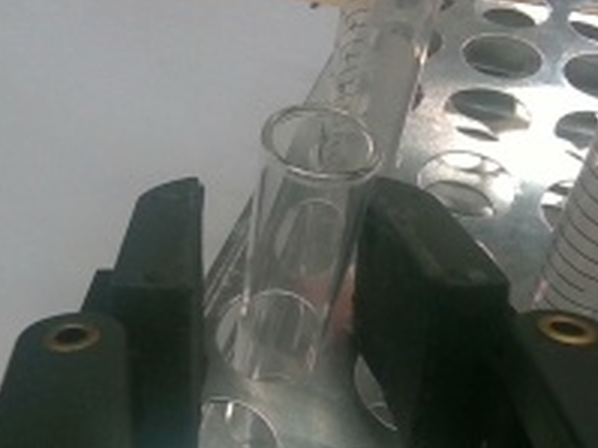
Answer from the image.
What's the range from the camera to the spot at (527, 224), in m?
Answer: 0.117m
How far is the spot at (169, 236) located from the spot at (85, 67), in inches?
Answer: 8.5in
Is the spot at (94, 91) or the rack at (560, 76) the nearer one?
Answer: The rack at (560, 76)
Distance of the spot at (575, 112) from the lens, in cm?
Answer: 15.3cm
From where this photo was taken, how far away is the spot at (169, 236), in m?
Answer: 0.084m
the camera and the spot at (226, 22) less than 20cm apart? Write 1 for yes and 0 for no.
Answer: 0
